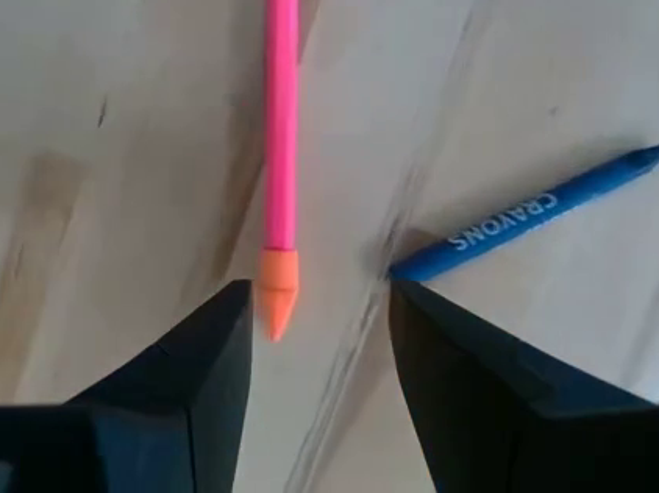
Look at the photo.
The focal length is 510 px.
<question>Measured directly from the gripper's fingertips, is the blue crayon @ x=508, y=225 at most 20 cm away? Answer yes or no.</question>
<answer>yes</answer>
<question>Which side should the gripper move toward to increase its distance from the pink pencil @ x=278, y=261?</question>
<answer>right</answer>
